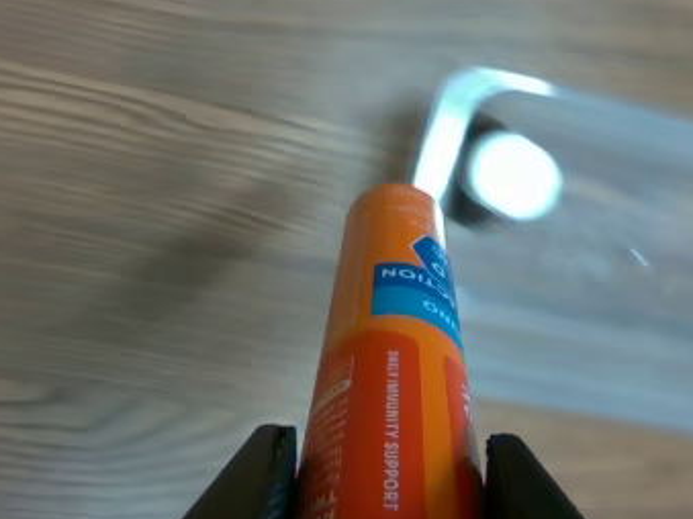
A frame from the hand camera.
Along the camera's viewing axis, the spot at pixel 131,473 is 37.0 cm out.
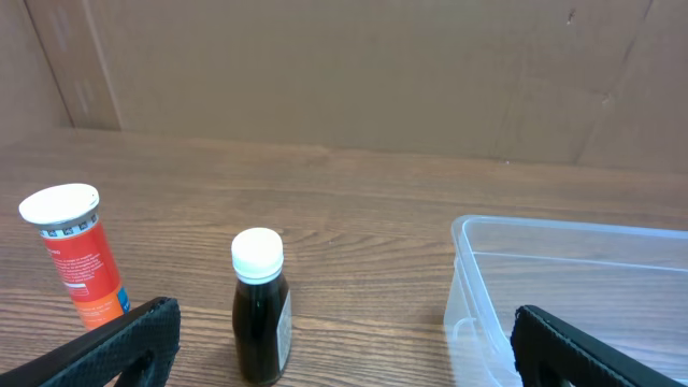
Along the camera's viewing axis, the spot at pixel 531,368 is 8.7 cm out.
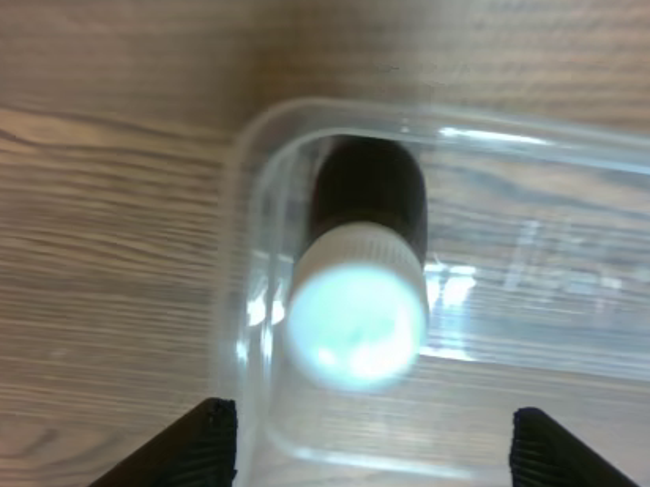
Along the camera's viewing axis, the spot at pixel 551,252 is 21.6 cm out.
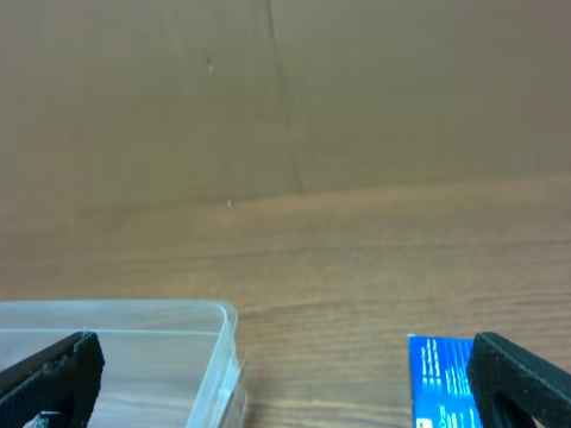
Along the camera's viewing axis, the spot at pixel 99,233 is 65.7 cm out.
